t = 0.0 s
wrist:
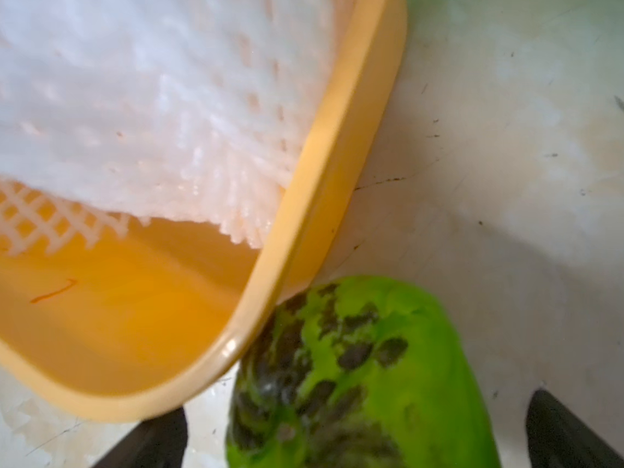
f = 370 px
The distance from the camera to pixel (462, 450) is 70mm.
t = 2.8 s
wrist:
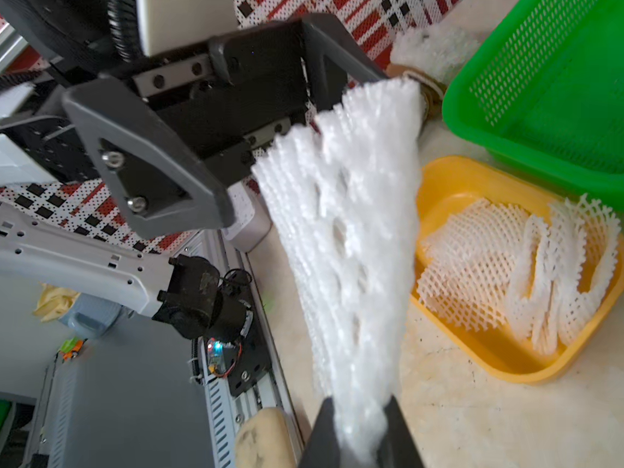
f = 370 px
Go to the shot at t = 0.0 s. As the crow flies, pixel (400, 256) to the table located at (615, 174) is 72mm.
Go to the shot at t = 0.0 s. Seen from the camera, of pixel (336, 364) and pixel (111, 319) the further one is pixel (111, 319).
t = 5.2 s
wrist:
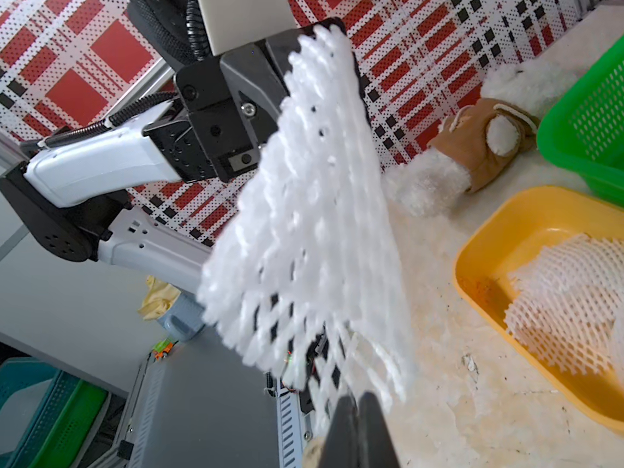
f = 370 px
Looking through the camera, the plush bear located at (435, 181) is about 502mm away.
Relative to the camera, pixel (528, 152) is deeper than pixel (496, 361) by 139mm.
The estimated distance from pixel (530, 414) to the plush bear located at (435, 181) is 283mm.
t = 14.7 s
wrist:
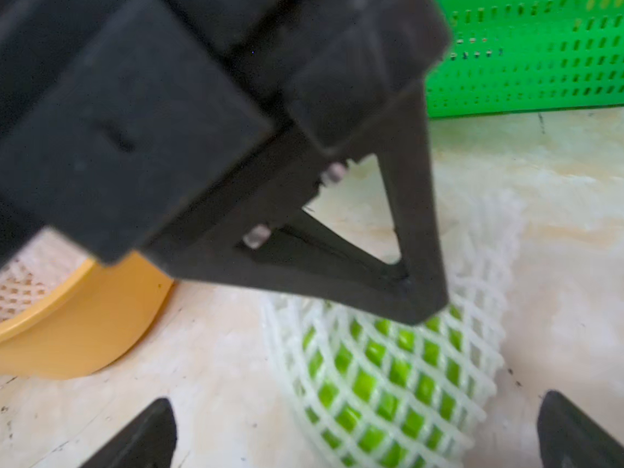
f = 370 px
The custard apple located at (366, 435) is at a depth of 121mm.
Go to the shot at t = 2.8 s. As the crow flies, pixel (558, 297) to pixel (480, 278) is 79mm.
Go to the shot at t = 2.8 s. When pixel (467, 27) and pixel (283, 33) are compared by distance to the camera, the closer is pixel (283, 33).
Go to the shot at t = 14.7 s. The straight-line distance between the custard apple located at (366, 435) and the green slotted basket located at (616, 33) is 247mm.
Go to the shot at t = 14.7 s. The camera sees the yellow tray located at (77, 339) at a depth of 184mm.
